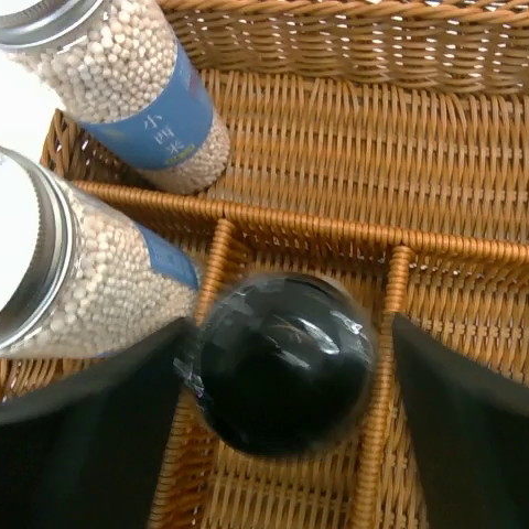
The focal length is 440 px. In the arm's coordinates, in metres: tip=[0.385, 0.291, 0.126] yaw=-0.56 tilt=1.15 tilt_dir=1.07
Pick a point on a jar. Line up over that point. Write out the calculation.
Jar: at (111, 57)
Spot straight below the gripper: (289, 324)
Error right in the picture ≈ -0.057 m
Error up in the picture ≈ 0.091 m
Picture right, in the arm's axes = (cos(yaw), sin(yaw)) = (cos(-0.56), sin(-0.56)) = (0.847, -0.531)
Picture up, in the arm's axes = (-sin(yaw), cos(yaw)) = (0.531, 0.847)
Move = error right * picture right + error up * picture up = -0.057 * (0.847, -0.531) + 0.091 * (0.531, 0.847) = (0.000, 0.107) m
Target = tip + move = (0.385, 0.291) + (0.000, 0.107) = (0.385, 0.398) m
Distance to move = sqrt(0.000^2 + 0.107^2) = 0.107 m
Lined up before moving (within 0.02 m)? 0.107 >= 0.02, so no
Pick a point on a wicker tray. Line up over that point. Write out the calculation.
Wicker tray: at (445, 159)
Spot straight below the gripper: (289, 324)
Error right in the picture ≈ 0.076 m
Error up in the picture ≈ 0.106 m
Picture right, in the arm's axes = (cos(yaw), sin(yaw)) = (cos(-0.56), sin(-0.56)) = (0.847, -0.531)
Picture up, in the arm's axes = (-sin(yaw), cos(yaw)) = (0.531, 0.847)
Move = error right * picture right + error up * picture up = 0.076 * (0.847, -0.531) + 0.106 * (0.531, 0.847) = (0.121, 0.049) m
Target = tip + move = (0.385, 0.291) + (0.121, 0.049) = (0.506, 0.340) m
Distance to move = sqrt(0.121^2 + 0.049^2) = 0.131 m
Lined up before moving (within 0.02 m)? 0.131 >= 0.02, so no
